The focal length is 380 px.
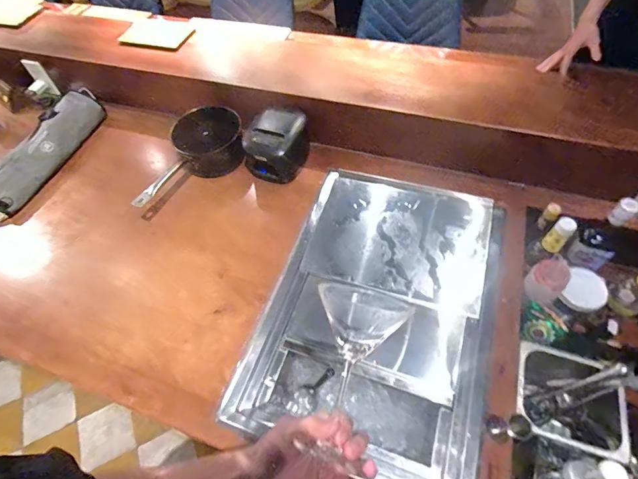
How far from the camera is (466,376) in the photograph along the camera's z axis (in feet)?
2.337

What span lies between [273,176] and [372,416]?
1.977 ft

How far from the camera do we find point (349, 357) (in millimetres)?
772

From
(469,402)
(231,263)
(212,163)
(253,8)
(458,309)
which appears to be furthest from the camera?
(253,8)

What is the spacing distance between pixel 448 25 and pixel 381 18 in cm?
24.5

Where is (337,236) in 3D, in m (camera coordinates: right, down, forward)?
(0.041, -0.008, 0.866)

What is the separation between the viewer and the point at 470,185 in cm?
90.0

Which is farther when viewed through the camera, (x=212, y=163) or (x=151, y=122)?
(x=151, y=122)

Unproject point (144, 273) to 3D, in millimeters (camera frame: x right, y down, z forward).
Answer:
(-390, 74, 840)

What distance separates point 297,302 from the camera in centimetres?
80.5

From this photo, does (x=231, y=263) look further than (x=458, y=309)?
Yes

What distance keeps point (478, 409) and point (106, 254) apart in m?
0.868

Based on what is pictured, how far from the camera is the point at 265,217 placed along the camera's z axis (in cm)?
93.8

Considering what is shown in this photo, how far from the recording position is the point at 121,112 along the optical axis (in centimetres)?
115.3

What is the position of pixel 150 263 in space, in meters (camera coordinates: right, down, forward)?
(-0.383, 0.052, 0.853)

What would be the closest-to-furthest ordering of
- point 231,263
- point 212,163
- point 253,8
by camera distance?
point 231,263
point 212,163
point 253,8

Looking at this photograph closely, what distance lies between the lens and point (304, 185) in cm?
96.6

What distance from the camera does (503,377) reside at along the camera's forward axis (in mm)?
686

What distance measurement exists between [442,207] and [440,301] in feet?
0.733

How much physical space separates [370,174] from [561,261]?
0.449 m

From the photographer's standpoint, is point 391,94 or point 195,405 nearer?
point 195,405

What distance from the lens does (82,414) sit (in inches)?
55.93

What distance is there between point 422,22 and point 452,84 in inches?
23.76
